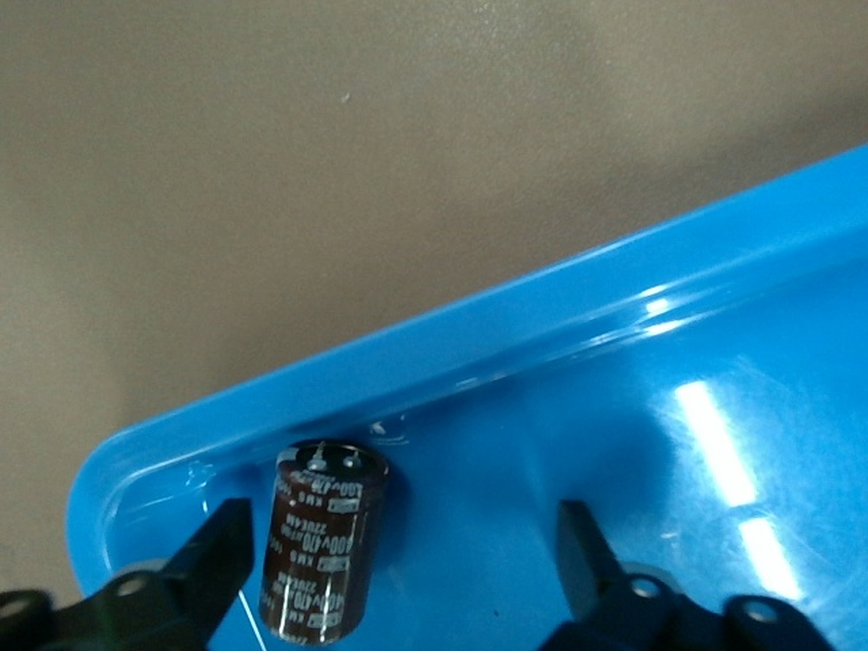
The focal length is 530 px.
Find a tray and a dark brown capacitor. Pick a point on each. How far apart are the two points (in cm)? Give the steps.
Tray: at (707, 448), depth ≈ 13.5 cm
Dark brown capacitor: at (323, 541), depth ≈ 12.9 cm
Gap across the image ≈ 10.0 cm
Depth gap = 13.5 − 12.9 = 0.6 cm
Straight-line distance = √(gap across the image² + depth gap²) = √(10.0² + 0.6²) = 10.0 cm
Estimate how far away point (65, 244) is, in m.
0.170
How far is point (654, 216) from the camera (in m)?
0.132
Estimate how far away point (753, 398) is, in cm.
13.1
